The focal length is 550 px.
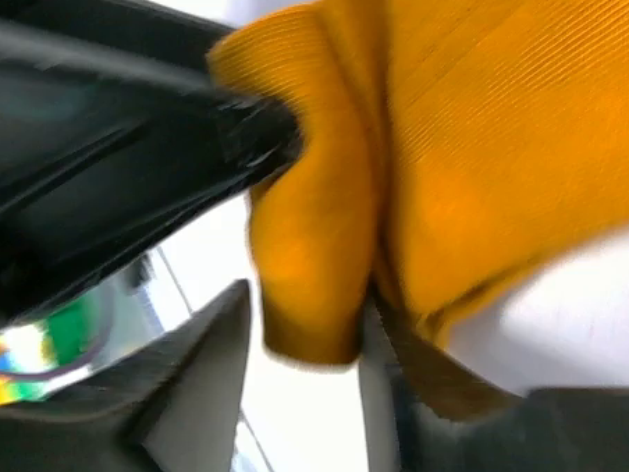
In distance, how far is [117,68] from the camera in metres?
0.105

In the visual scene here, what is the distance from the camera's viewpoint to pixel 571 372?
107mm

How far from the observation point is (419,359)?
91 millimetres

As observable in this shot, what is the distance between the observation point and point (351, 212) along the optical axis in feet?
0.402

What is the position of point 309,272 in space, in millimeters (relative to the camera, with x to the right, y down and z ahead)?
(-1, 8, 125)

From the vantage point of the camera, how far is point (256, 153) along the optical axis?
11.6 cm

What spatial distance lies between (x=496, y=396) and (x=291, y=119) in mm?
68

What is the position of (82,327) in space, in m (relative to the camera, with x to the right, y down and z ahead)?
(-0.305, 0.121, 0.722)

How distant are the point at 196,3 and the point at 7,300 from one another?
4.98 inches

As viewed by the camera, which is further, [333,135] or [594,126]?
[333,135]

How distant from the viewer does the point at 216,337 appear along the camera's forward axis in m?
0.107

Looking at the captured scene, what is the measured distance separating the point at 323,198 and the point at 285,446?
7.51 inches

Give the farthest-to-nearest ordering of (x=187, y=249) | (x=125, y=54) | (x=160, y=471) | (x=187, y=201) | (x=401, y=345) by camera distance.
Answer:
(x=187, y=249)
(x=125, y=54)
(x=187, y=201)
(x=401, y=345)
(x=160, y=471)

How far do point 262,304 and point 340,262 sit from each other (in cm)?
2.6

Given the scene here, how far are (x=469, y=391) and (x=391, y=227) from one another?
5.7 cm

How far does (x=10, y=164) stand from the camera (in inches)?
4.30

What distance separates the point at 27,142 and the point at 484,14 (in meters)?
0.090

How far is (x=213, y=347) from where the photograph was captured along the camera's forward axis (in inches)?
4.10

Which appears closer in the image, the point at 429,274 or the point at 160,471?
the point at 160,471

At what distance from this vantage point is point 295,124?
0.116 meters

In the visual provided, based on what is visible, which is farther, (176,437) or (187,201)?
(187,201)

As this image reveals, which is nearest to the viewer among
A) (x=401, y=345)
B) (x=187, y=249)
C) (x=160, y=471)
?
(x=160, y=471)

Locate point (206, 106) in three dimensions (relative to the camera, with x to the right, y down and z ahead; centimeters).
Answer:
(-2.2, -2.6, 10.9)
